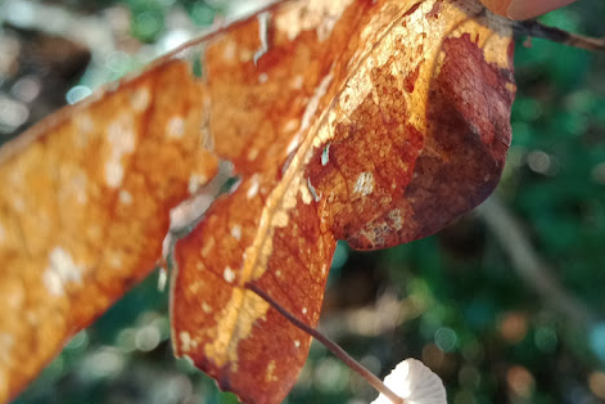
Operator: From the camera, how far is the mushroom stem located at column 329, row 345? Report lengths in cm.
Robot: 6.9 centimetres
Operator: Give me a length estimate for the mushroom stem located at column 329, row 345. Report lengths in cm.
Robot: 1.7 centimetres
